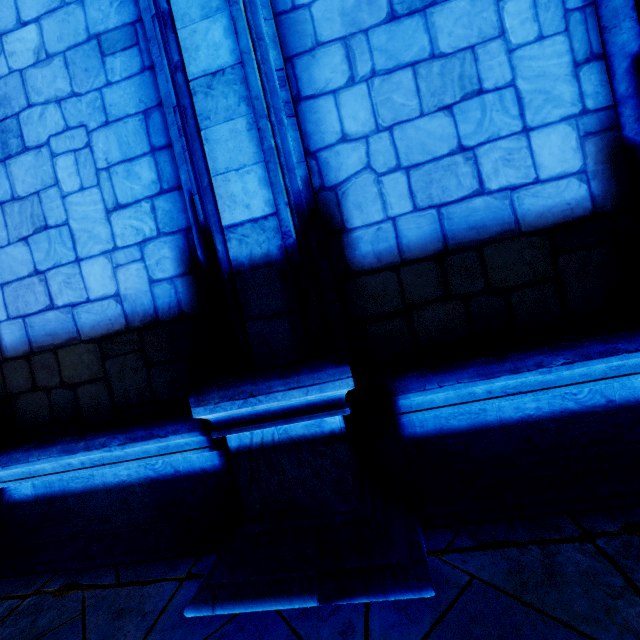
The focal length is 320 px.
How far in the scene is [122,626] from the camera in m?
1.83

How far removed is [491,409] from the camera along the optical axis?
2.14m

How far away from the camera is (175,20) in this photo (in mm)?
2123

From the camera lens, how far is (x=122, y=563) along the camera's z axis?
237cm

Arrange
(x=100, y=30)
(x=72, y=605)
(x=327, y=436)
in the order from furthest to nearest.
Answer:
(x=100, y=30)
(x=72, y=605)
(x=327, y=436)

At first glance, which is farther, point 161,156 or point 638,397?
point 161,156

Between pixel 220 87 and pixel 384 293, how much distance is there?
1.77m

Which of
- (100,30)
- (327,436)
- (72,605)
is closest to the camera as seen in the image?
(327,436)

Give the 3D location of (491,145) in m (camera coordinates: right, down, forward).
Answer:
(1.19, -1.21, 2.23)

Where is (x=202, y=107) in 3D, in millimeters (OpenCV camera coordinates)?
(-782, -1414, 2129)

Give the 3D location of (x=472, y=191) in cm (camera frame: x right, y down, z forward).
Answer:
(108, -91, 226)

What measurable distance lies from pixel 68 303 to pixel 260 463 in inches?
88.2

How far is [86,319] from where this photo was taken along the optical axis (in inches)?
109

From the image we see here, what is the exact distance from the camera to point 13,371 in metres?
2.89

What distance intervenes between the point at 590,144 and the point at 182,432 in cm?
344

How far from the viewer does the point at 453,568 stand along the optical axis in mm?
1714

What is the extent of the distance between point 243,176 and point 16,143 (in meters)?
2.28

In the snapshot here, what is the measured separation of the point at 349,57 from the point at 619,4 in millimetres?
1692

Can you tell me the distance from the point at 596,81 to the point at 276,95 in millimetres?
2127

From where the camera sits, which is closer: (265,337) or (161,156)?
(265,337)

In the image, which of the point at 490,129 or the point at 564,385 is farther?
the point at 490,129

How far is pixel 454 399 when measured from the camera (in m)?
2.09

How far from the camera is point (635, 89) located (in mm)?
2014
